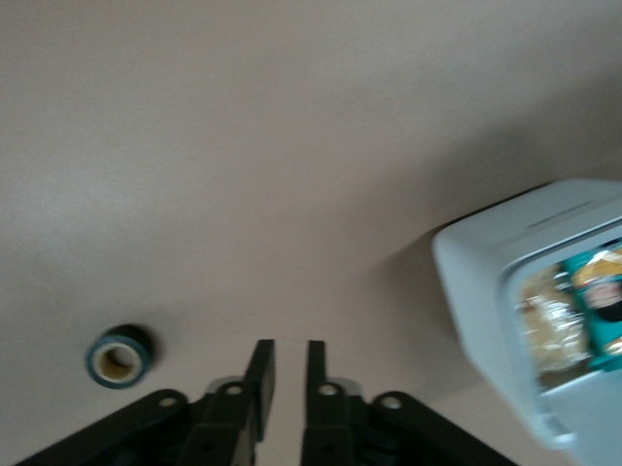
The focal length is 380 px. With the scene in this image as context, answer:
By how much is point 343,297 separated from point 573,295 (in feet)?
0.584

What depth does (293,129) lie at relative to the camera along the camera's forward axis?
300 millimetres

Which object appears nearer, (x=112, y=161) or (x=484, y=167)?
(x=112, y=161)

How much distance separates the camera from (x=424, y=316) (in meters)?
0.355

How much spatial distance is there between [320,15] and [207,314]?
0.854 ft

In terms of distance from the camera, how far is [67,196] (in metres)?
0.295

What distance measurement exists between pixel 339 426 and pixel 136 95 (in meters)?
0.281

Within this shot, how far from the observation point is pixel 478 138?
1.043 feet

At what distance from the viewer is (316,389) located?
120mm

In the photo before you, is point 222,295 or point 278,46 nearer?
point 278,46

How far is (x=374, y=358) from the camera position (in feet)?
1.183

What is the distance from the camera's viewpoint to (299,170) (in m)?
0.309

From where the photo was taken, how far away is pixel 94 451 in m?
0.089

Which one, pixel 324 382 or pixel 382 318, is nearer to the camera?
pixel 324 382

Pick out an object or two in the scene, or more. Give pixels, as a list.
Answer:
- black tape ring (120, 356)

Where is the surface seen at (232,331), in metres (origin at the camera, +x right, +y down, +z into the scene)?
(-0.073, 0.085, 0.339)

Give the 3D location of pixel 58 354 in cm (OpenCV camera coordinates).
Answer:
(-22.5, 10.4, 32.8)

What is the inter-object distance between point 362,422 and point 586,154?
1.125 ft
